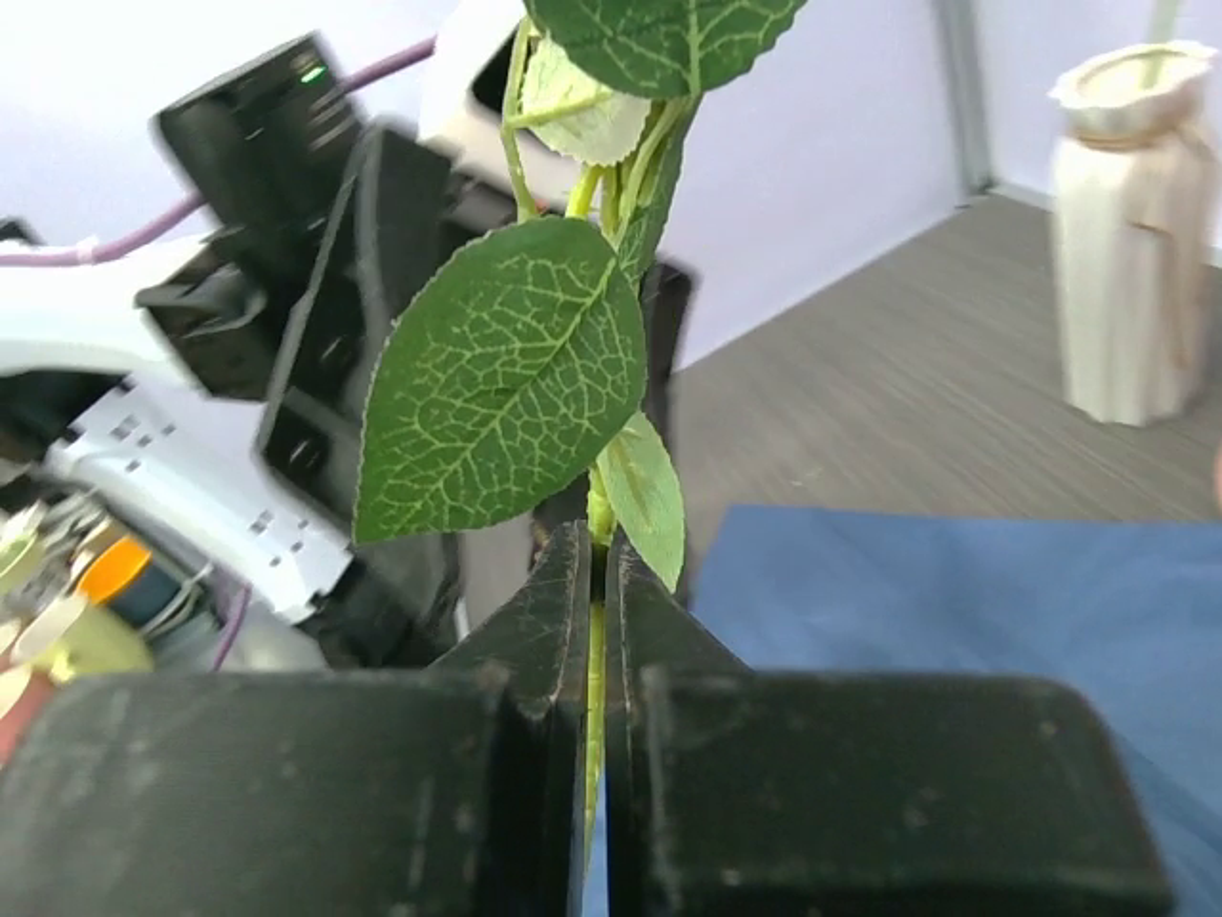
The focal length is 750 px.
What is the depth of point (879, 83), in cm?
78.7
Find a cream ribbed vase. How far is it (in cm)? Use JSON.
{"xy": [1131, 268], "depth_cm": 45.2}
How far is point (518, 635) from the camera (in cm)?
8.9
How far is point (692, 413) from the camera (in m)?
0.763
